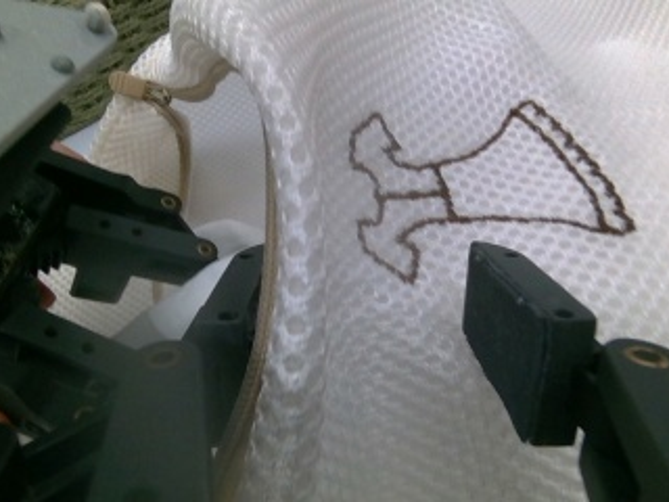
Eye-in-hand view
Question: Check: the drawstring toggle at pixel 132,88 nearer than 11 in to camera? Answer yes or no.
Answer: yes

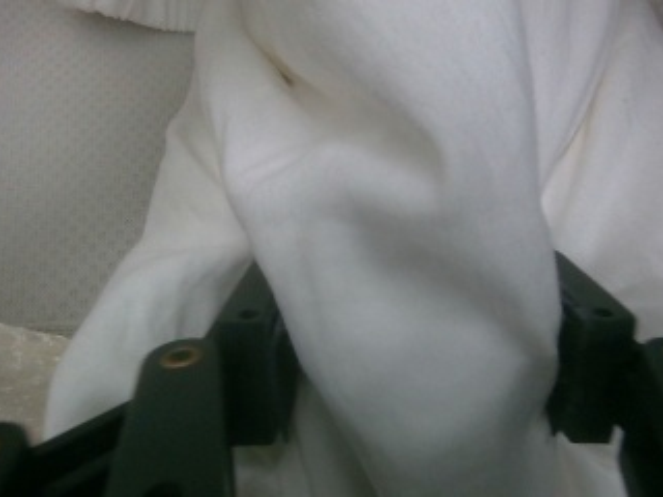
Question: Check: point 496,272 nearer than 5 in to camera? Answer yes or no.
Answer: yes

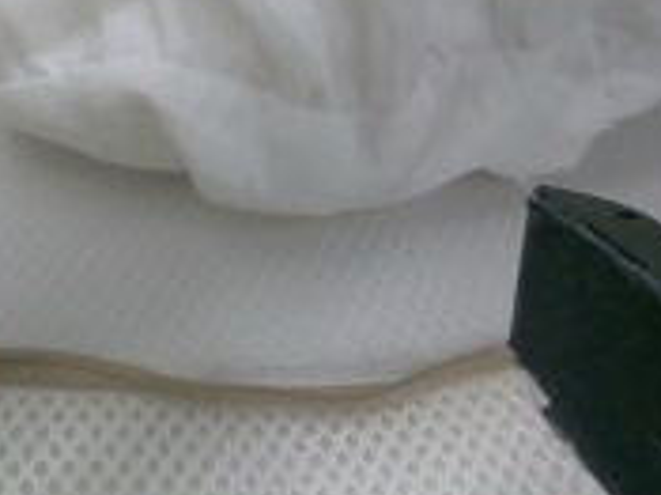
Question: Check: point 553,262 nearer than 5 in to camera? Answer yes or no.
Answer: yes

